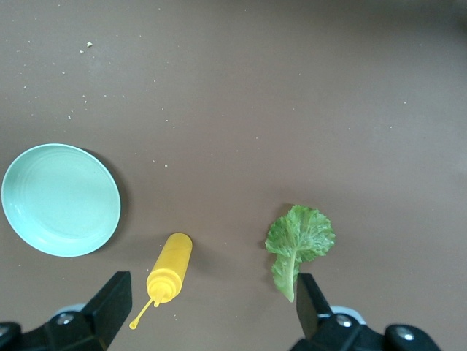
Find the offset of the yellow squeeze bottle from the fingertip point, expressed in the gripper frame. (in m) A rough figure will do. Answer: left by 0.08 / down by 0.10 / forward by 0.20
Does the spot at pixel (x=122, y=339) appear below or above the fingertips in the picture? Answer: below
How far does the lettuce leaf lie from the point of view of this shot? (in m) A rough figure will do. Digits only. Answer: 0.50
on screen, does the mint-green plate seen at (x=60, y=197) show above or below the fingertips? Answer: above
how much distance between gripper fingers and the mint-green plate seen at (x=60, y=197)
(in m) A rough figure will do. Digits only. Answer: 0.44
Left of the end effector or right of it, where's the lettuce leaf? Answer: right
